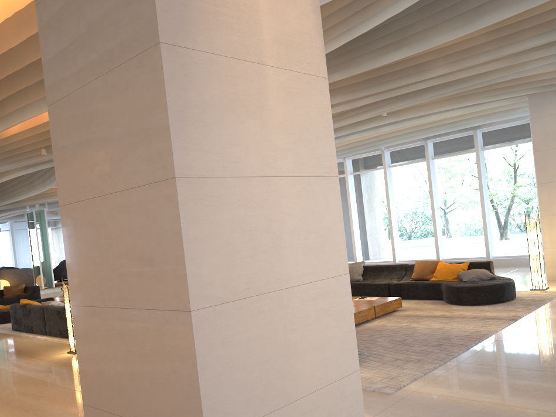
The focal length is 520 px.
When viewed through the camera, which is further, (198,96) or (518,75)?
(518,75)

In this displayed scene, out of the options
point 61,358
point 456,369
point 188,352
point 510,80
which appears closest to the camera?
point 188,352

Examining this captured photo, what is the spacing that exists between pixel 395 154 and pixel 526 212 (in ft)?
13.2

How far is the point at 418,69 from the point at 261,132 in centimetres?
529

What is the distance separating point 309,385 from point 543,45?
6204 millimetres

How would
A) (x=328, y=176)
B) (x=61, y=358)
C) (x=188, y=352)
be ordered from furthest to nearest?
(x=61, y=358)
(x=328, y=176)
(x=188, y=352)

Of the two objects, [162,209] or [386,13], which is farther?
[386,13]

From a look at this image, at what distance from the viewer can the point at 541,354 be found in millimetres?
5210

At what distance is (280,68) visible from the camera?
3.03 meters

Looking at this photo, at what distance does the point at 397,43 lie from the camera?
6.40 m

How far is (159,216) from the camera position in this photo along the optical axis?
8.30 ft

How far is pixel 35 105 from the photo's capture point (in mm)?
7302

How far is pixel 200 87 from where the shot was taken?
259 cm

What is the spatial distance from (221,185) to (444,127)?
1131cm

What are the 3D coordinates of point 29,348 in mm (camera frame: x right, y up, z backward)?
(-4309, -2420, -8989)

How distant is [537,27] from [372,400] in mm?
4910

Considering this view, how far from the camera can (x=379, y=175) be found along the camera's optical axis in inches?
609

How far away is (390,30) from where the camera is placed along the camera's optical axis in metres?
6.25

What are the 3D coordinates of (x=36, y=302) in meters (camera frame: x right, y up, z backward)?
(-5.11, -2.00, -11.06)

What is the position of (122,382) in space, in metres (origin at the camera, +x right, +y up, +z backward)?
(-0.87, -0.97, -2.87)

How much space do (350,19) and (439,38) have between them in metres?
1.27

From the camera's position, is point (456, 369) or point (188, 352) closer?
point (188, 352)

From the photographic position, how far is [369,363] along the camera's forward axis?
5532 millimetres
